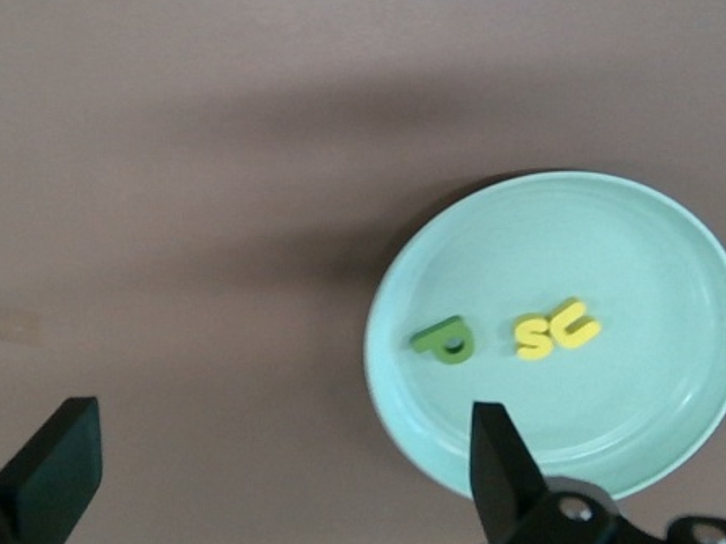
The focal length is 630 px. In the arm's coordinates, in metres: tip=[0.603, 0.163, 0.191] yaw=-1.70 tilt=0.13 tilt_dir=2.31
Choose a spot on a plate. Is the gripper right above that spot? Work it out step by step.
Plate: at (653, 267)
Where the gripper would land: (338, 222)
Gap right in the image ≈ 0.170 m
Gap up in the image ≈ -0.022 m
Image right, in the arm's axes = (cos(yaw), sin(yaw)) = (cos(-1.70), sin(-1.70)) = (-0.129, -0.992)
Image up, in the arm's axes = (-sin(yaw), cos(yaw)) = (0.992, -0.129)
Move = gap right × image right + gap up × image up = 0.170 × (-0.129, -0.992) + (-0.022) × (0.992, -0.129) = (-0.044, -0.166) m
New position = tip + move = (0.603, 0.163) + (-0.044, -0.166) = (0.559, -0.003) m
Length of the move = √((-0.044)² + (-0.166)²) = 0.172 m
Lined up (within 0.02 m)? 0.172 ≥ 0.02, so no
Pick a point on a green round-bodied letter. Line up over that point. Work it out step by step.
Green round-bodied letter: at (443, 341)
Where the gripper would land: (338, 222)
Gap right in the image ≈ 0.059 m
Gap up in the image ≈ -0.066 m
Image right, in the arm's axes = (cos(yaw), sin(yaw)) = (cos(-1.70), sin(-1.70)) = (-0.129, -0.992)
Image up, in the arm's axes = (-sin(yaw), cos(yaw)) = (0.992, -0.129)
Move = gap right × image right + gap up × image up = 0.059 × (-0.129, -0.992) + (-0.066) × (0.992, -0.129) = (-0.073, -0.050) m
New position = tip + move = (0.603, 0.163) + (-0.073, -0.050) = (0.530, 0.113) m
Length of the move = √((-0.073)² + (-0.050)²) = 0.088 m
Lined up before moving (within 0.02 m)? 0.088 ≥ 0.02, so no
